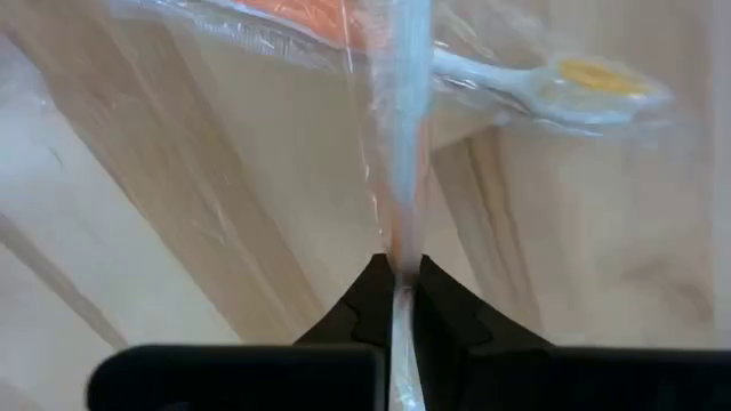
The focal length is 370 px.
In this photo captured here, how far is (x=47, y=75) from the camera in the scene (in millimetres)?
95

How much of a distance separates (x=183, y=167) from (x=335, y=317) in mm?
69

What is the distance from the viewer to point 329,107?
10.3 centimetres

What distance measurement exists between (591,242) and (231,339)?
5.27 inches

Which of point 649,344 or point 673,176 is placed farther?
point 649,344

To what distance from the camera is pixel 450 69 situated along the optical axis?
0.10m

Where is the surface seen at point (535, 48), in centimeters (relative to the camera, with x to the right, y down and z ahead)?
(4.6, -4.3, 10.0)

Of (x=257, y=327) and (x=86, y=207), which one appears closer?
(x=86, y=207)

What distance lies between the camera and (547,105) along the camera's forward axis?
0.11 metres

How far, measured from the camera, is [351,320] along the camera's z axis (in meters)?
0.07

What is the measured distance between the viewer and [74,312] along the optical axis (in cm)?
12.6

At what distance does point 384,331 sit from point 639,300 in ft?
0.43

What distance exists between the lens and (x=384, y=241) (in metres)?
0.12

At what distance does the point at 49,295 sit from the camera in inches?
4.83

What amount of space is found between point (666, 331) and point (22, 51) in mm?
235

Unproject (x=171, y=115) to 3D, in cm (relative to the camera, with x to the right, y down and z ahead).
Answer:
(-5.3, -2.5, 10.1)

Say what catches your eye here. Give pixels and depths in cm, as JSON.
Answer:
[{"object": "orange-handled toothbrush", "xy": [393, 114], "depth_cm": 10.6}]
